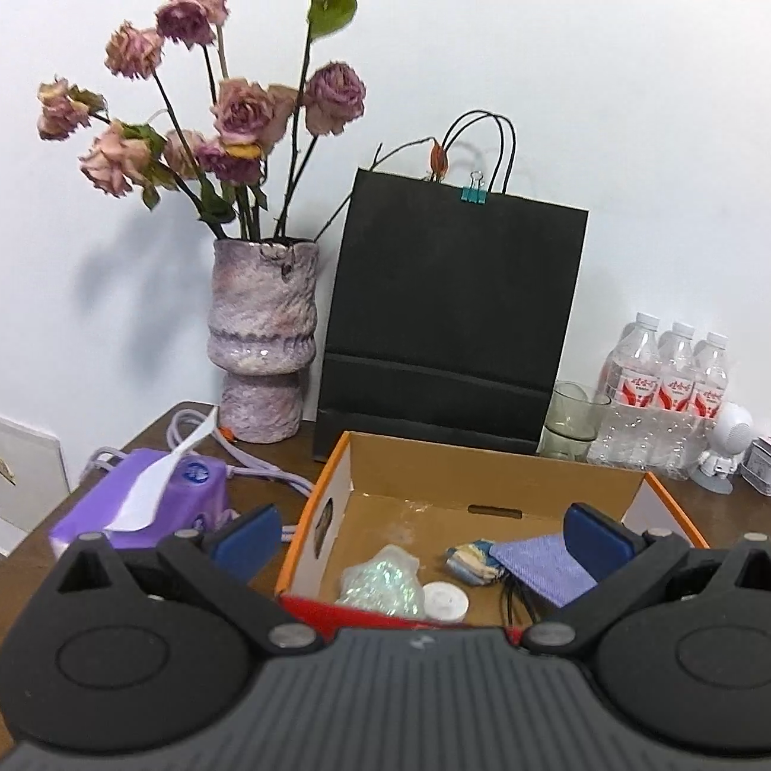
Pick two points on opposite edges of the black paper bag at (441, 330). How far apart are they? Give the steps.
Actual size ≈ 24.9 cm
Edges: (330, 311), (560, 351)
Size in pixels = √((560 - 330)² + (351 - 311)²) = 233 px
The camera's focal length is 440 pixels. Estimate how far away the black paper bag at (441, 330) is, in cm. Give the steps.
Distance = focal length × actual size / size in pixels = 440 × 24.9 / 233 = 47.0 cm
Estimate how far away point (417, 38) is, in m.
0.438
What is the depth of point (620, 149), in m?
0.484
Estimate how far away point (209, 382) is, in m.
0.607
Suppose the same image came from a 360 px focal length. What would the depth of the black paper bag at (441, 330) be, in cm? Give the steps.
Distance = focal length × actual size / size in pixels = 360 × 24.9 / 233 = 38.5 cm
